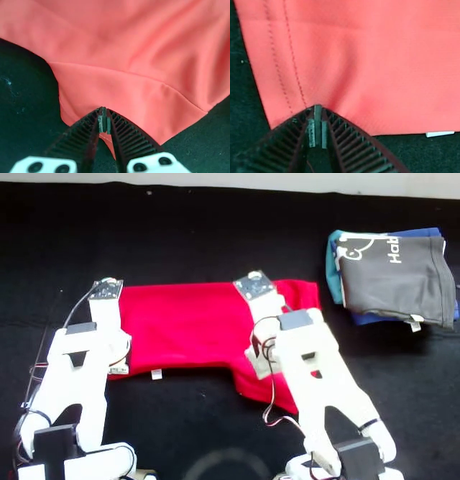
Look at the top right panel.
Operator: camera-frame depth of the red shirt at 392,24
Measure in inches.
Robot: 5.1
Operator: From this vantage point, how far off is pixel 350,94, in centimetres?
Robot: 13.3
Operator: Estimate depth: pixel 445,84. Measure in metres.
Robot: 0.145
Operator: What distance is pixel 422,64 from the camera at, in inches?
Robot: 5.5
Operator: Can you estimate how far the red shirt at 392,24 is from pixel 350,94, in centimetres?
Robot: 4.2
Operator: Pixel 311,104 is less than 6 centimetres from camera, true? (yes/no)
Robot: No
